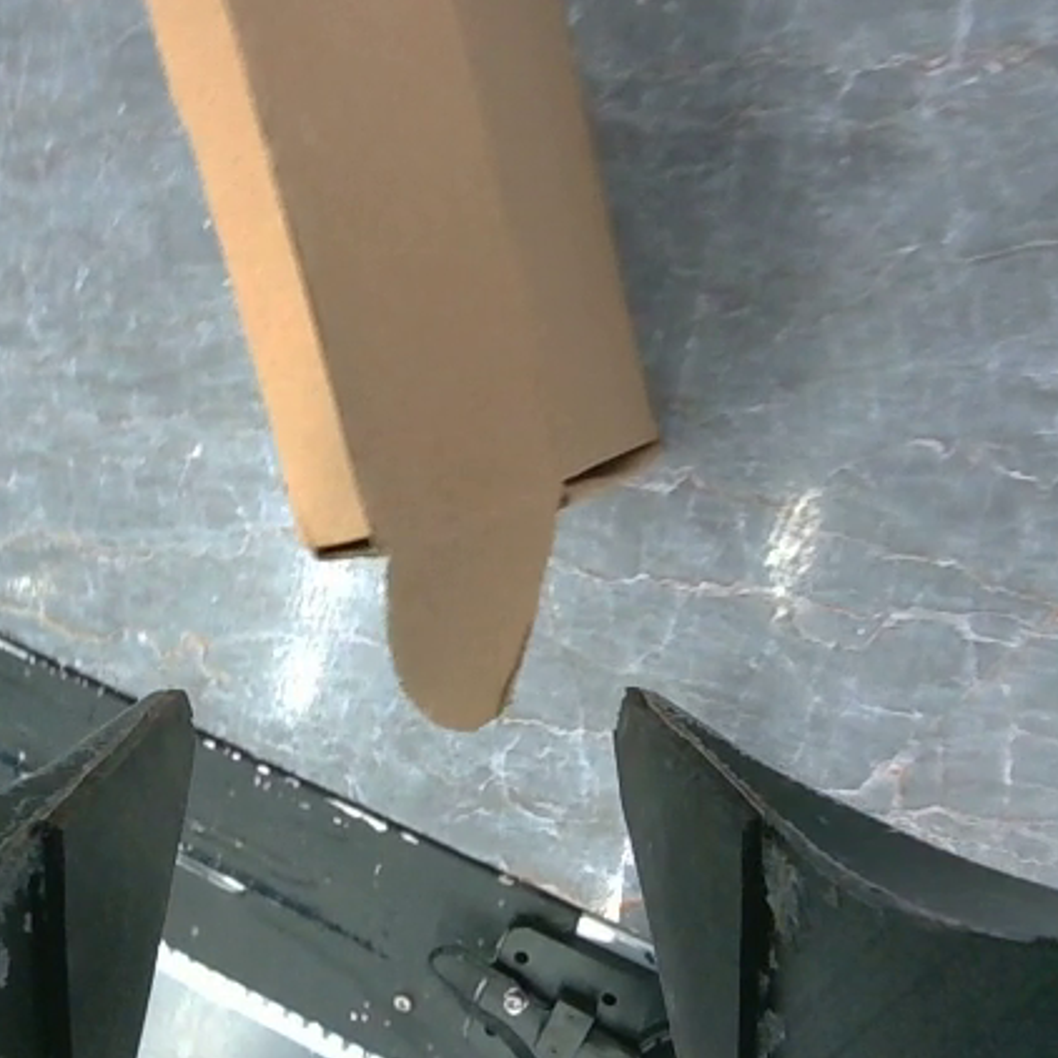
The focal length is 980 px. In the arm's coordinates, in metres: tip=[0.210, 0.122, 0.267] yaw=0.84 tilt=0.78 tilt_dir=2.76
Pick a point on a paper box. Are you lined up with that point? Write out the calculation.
Paper box: pixel (394, 136)
Where the gripper would land, going straight down: (482, 640)
Offset right in the picture ~ -0.013 m
Offset up in the picture ~ 0.094 m
Picture right, in the arm's axes = (cos(yaw), sin(yaw)) = (cos(0.84), sin(0.84)) = (0.667, 0.745)
Picture up, in the arm's axes = (-sin(yaw), cos(yaw)) = (-0.745, 0.667)
Move = offset right * picture right + offset up * picture up = -0.013 * (0.667, 0.745) + 0.094 * (-0.745, 0.667) = (-0.079, 0.053) m
Goal = tip + move = (0.210, 0.122) + (-0.079, 0.053) = (0.131, 0.175) m
Length of the move = sqrt((-0.079)**2 + 0.053**2) = 0.095 m
Lined up (within 0.02 m)? 0.095 >= 0.02, so no
